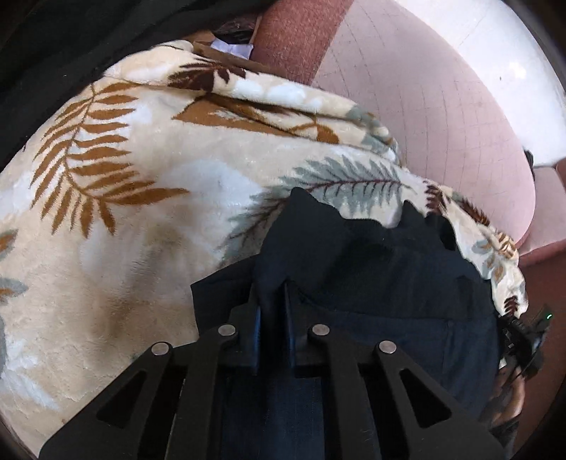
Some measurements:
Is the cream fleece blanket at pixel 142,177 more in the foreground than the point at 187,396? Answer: no
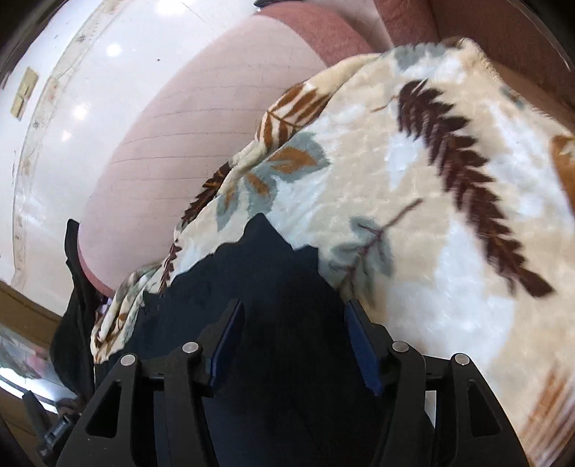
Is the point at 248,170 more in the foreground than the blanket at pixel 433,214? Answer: no
